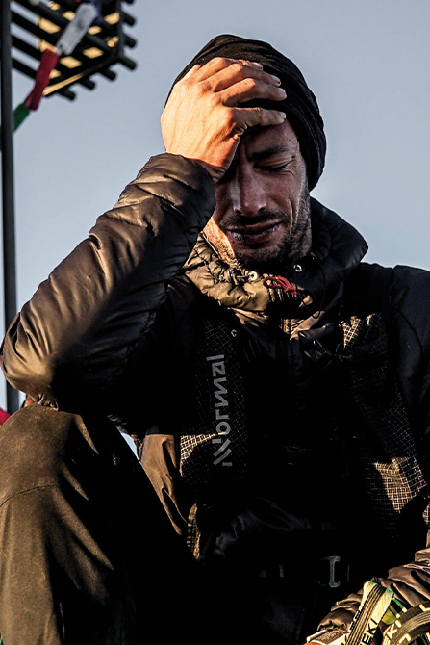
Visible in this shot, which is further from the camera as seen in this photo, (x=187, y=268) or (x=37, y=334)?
(x=187, y=268)

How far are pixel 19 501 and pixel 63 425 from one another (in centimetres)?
18

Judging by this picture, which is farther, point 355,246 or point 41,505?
point 355,246

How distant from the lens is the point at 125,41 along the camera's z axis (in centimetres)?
943

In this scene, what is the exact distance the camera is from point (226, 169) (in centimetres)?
262

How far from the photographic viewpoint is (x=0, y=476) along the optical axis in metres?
2.19

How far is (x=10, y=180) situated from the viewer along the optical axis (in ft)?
26.3

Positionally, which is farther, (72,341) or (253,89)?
(253,89)

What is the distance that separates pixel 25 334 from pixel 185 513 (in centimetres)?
57

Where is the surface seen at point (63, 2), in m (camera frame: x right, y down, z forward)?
(-1.30, -2.72, 8.92)

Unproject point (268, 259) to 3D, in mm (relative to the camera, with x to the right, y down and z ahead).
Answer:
(139, -163, 2761)

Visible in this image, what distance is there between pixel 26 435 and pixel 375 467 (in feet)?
2.64

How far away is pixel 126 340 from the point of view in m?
2.22

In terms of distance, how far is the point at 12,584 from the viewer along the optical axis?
2.07 metres

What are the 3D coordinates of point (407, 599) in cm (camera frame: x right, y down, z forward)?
(37, 54, 214)

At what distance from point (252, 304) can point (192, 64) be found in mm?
803

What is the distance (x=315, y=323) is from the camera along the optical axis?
2.57 m

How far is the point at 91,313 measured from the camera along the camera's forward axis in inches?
86.0

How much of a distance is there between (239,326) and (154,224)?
43 centimetres

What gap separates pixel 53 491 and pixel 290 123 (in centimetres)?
129

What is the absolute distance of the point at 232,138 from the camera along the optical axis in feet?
8.58
